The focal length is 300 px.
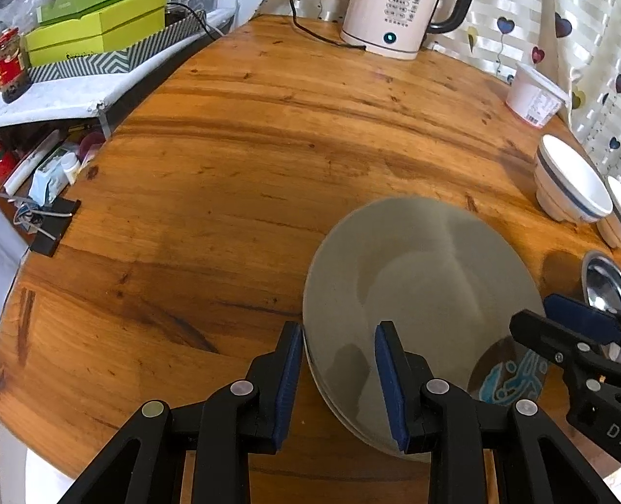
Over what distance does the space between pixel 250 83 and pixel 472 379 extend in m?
0.339

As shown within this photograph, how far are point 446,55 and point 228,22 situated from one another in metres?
0.503

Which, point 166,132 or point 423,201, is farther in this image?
point 166,132

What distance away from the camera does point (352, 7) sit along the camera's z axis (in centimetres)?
37.6

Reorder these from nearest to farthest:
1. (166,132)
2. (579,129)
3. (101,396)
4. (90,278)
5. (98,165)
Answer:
(101,396) → (90,278) → (98,165) → (166,132) → (579,129)

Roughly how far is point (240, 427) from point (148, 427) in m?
0.024

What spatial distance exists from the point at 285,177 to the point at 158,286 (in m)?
0.119

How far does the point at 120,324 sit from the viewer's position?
144 mm

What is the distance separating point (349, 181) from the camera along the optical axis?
225 mm

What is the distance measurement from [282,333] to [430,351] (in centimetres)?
7.8

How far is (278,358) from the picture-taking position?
0.308 ft

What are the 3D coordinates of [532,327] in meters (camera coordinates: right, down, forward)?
(0.114, 0.040, 0.120)

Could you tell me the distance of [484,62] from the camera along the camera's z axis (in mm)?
530

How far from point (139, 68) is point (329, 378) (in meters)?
0.448

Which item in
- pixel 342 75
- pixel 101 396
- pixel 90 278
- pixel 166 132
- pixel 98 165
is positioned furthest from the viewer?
pixel 342 75

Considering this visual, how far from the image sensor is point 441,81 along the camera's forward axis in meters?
0.395

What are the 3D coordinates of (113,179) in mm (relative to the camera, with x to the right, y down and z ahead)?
(-160, -58, 198)

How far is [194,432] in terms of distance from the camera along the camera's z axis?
0.063m

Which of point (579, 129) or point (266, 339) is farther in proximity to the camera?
point (579, 129)

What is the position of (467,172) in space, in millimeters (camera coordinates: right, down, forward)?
(154, -80, 260)

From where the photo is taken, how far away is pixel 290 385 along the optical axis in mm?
87

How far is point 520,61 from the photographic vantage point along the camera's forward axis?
1.625 ft

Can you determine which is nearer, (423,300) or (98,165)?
(423,300)
